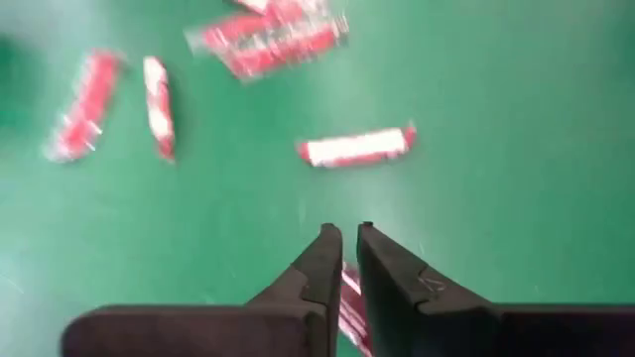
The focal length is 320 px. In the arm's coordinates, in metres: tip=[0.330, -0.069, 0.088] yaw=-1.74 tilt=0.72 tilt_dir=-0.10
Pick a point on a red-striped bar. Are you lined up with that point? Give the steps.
Red-striped bar: pixel (351, 307)
Where the gripper would land if lowered vertically: (346, 267)
Gap right in the image: about 0.002 m
Gap up in the image: about -0.023 m
Image right, in the arm's axes = (cos(yaw), sin(yaw)) = (cos(-1.74), sin(-1.74)) = (-0.168, -0.986)
Image up, in the arm's axes = (-sin(yaw), cos(yaw)) = (0.986, -0.168)
Move = gap right * image right + gap up * image up = 0.002 * (-0.168, -0.986) + (-0.023) * (0.986, -0.168) = (-0.023, 0.002) m
New position = tip + move = (0.330, -0.069) + (-0.023, 0.002) = (0.307, -0.067) m
Length of the move = sqrt((-0.023)^2 + 0.002^2) = 0.023 m
Lined up (within 0.02 m)? 0.023 >= 0.02, so no
